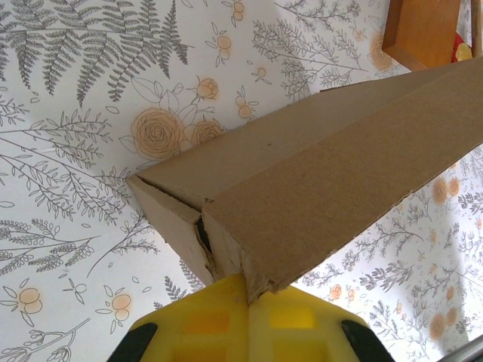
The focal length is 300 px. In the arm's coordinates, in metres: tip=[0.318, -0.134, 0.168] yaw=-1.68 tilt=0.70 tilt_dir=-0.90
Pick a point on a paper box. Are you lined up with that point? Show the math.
Paper box: at (339, 173)
Where the gripper would land if lowered straight down: (211, 267)
Error right in the image ≈ 0.027 m
Error up in the image ≈ 0.036 m
Image right, in the arm's axes = (cos(yaw), sin(yaw)) = (cos(-1.68), sin(-1.68)) = (-0.109, -0.994)
Image up, in the arm's axes = (-sin(yaw), cos(yaw)) = (0.994, -0.109)
Move = error right · image right + error up · image up = 0.027 · (-0.109, -0.994) + 0.036 · (0.994, -0.109) = (0.033, -0.031) m
New position = tip + move = (0.318, -0.134) + (0.033, -0.031) = (0.351, -0.165) m
Distance to move = √(0.033² + (-0.031)²) = 0.045 m
Lined up (within 0.02 m)? 0.045 ≥ 0.02, so no
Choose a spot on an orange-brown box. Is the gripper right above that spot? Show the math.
Orange-brown box: at (422, 30)
Where the gripper would land if lowered straight down: (211, 267)
Error right in the image ≈ 0.329 m
Error up in the image ≈ 0.224 m
Image right, in the arm's axes = (cos(yaw), sin(yaw)) = (cos(-1.68), sin(-1.68)) = (-0.109, -0.994)
Image up, in the arm's axes = (-sin(yaw), cos(yaw)) = (0.994, -0.109)
Move = error right · image right + error up · image up = 0.329 · (-0.109, -0.994) + 0.224 · (0.994, -0.109) = (0.187, -0.351) m
New position = tip + move = (0.318, -0.134) + (0.187, -0.351) = (0.505, -0.485) m
Distance to move = √(0.187² + (-0.351)²) = 0.398 m
Lined up (within 0.02 m)? 0.398 ≥ 0.02, so no
